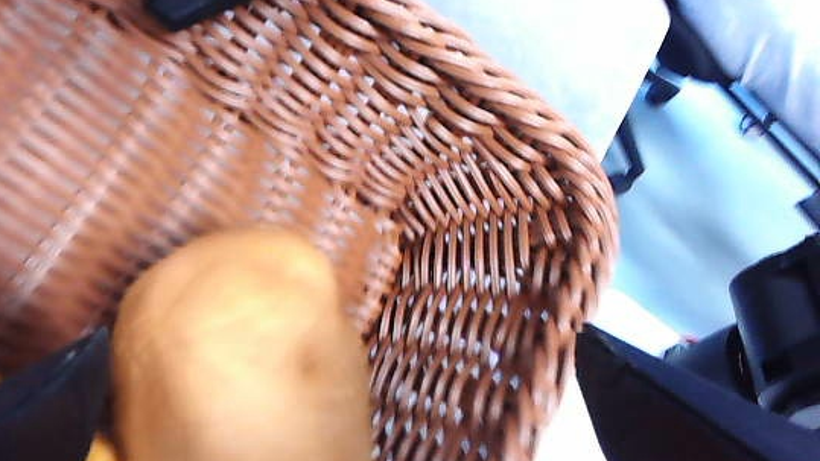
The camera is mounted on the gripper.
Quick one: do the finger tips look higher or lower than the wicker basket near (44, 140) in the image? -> lower
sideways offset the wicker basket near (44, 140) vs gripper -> left 9.0 cm
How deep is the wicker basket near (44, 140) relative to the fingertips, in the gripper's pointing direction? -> 8.8 cm
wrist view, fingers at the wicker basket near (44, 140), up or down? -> up
